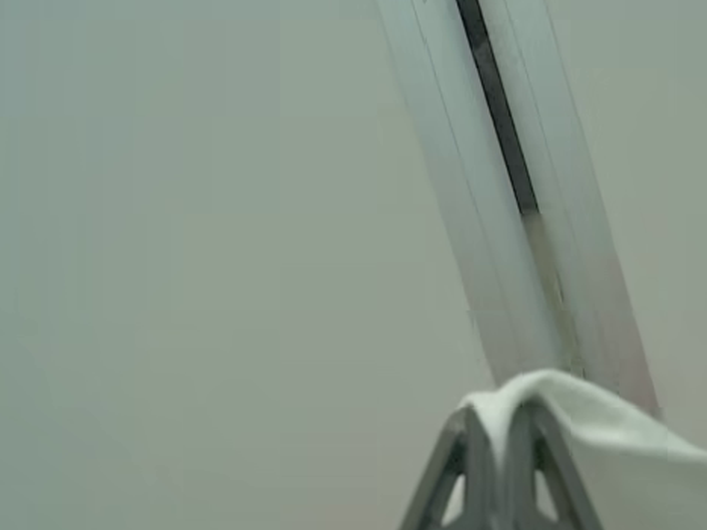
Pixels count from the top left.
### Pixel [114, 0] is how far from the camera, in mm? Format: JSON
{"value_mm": 502}

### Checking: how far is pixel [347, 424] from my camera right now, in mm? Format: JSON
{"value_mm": 433}

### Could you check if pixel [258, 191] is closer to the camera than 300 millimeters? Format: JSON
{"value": false}

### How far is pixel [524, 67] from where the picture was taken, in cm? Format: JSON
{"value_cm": 40.2}

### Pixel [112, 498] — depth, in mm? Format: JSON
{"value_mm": 514}

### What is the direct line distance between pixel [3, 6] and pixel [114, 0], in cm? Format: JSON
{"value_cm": 9.1}

